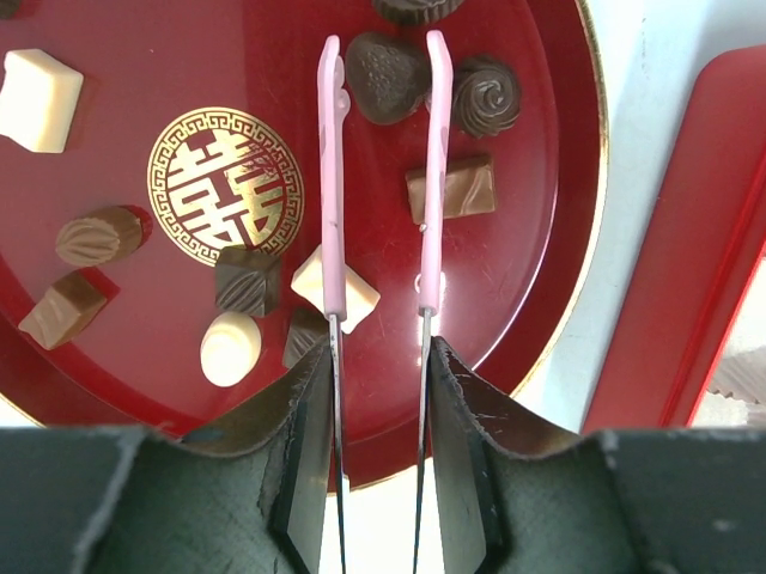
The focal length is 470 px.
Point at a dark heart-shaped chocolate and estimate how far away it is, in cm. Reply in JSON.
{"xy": [385, 74], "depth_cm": 16.6}
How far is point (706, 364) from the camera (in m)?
0.149
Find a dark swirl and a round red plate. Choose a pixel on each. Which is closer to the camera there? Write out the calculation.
Dark swirl: pixel (487, 97), depth ≈ 16.7 cm
Round red plate: pixel (527, 239), depth ≈ 19.9 cm
Comparison: 16.7 < 19.9
Closer to the camera: dark swirl
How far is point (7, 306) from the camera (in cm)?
23.4
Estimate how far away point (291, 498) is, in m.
0.080
